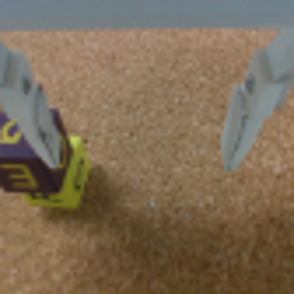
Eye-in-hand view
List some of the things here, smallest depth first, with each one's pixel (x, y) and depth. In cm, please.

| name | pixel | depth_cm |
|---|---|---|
| purple letter block | [22, 169] | 19.4 |
| yellow block | [71, 194] | 23.2 |

